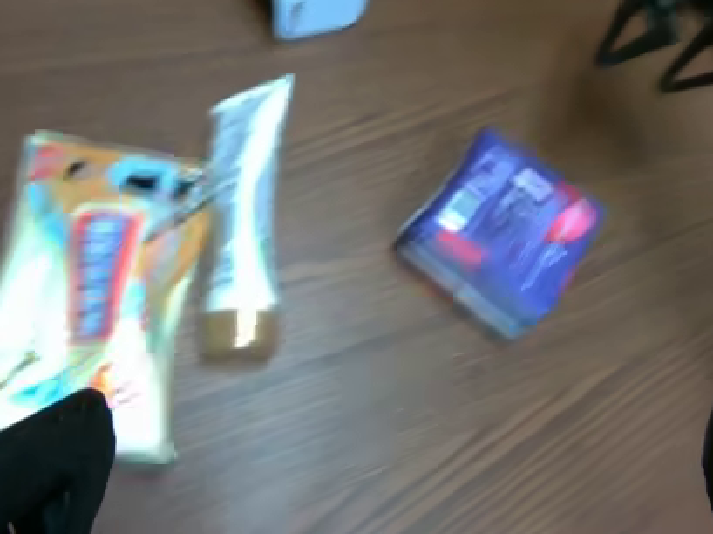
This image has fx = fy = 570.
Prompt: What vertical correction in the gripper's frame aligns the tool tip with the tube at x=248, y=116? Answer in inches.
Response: For the arm to point straight at the tube at x=248, y=116, its up/down shift in the tool frame is 1.8 in down.

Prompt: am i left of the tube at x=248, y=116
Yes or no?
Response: No

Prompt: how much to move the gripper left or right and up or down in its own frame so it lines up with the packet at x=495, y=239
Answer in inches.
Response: It's 2.9 in right and 5.2 in down in the gripper's frame.

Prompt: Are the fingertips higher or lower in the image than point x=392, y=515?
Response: The fingertips are higher in the image.

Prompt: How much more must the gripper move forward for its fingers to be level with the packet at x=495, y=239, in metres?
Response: 0.313 m or so.

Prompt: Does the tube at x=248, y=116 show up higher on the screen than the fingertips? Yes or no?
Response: Yes.

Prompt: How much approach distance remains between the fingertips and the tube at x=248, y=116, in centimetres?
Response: Around 34.9 cm to go.

